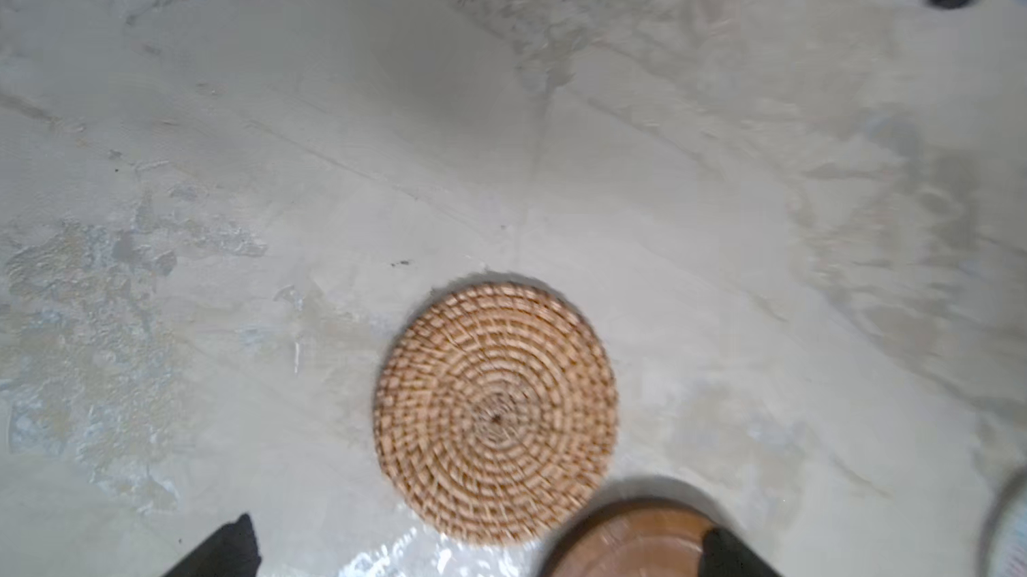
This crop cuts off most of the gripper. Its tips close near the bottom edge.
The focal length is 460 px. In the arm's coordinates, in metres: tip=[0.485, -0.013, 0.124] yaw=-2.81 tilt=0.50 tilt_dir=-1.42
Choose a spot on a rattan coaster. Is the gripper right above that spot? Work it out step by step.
Rattan coaster: pixel (494, 407)
Spot straight below the gripper: (446, 426)
Error right in the picture ≈ 0.021 m
Error up in the picture ≈ 0.008 m
Picture right, in the arm's axes = (cos(yaw), sin(yaw)) = (cos(-2.81), sin(-2.81)) = (-0.946, -0.326)
Picture up, in the arm's axes = (-sin(yaw), cos(yaw)) = (0.326, -0.946)
Move = error right · picture right + error up · picture up = 0.021 · (-0.946, -0.326) + 0.008 · (0.326, -0.946) = (-0.017, -0.014) m
Goal = tip + move = (0.485, -0.013) + (-0.017, -0.014) = (0.468, -0.027) m
Distance to move = √((-0.017)² + (-0.014)²) = 0.022 m
Lined up (within 0.02 m)? 0.022 ≥ 0.02, so no
